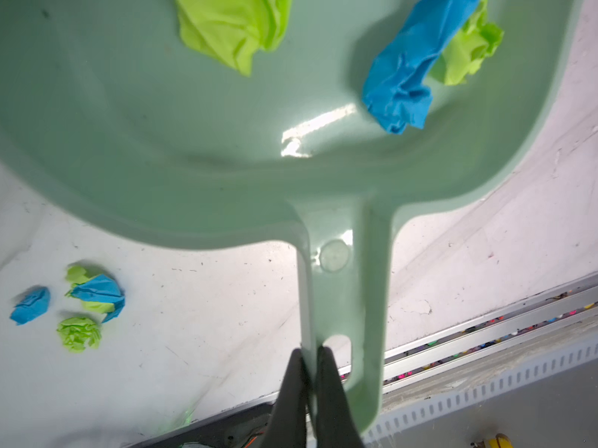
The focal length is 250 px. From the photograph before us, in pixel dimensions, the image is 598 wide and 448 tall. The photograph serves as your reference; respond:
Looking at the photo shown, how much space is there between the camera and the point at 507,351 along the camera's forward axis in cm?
26.9

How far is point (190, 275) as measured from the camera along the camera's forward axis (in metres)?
0.20

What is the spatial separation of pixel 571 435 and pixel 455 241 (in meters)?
0.41

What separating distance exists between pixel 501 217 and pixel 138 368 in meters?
0.33

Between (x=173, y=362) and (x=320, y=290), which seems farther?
(x=173, y=362)

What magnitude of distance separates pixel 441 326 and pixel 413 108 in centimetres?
23.4

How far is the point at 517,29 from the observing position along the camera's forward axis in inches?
2.98

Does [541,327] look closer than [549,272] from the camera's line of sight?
No

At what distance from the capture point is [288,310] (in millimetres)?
219

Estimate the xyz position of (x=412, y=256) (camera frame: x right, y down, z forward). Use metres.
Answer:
(0.097, 0.026, 0.210)

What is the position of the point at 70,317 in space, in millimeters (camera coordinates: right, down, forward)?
(-173, 67, 203)

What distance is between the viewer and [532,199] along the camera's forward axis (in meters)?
0.20

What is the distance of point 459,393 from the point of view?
28.5cm

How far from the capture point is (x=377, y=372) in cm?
8.7

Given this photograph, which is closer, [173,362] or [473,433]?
[173,362]

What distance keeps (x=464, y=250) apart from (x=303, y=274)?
0.20 meters

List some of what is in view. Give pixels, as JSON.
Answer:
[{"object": "paper scraps", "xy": [400, 86]}, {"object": "dustpan", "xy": [194, 155]}]

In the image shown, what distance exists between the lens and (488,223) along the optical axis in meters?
0.20
